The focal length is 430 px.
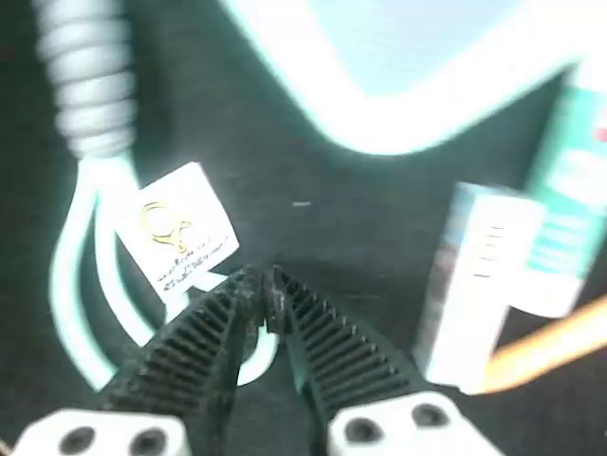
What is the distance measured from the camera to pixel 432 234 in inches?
5.35

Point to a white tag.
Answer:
(180, 237)

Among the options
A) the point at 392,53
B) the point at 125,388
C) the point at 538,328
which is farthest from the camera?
the point at 538,328

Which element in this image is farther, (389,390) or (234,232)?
(234,232)

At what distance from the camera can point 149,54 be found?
0.378 ft

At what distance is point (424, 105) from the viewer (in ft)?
0.399

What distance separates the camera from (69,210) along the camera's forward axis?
0.425 ft

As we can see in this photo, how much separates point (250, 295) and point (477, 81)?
3.42 inches

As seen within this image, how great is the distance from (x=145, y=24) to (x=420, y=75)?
2.94 inches

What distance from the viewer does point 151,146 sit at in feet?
0.405

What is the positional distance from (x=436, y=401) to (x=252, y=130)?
0.083 metres

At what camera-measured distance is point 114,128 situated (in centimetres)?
11.7

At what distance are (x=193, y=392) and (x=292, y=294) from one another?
42 millimetres

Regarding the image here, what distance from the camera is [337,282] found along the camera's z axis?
0.459 ft

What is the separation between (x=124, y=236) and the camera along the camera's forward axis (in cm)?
12.8

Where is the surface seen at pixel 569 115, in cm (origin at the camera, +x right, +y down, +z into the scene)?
(7.6, -3.0, 12.0)

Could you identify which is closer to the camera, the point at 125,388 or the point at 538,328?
the point at 125,388

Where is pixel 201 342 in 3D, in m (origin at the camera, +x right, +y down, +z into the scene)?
(-0.022, 0.027, 0.097)
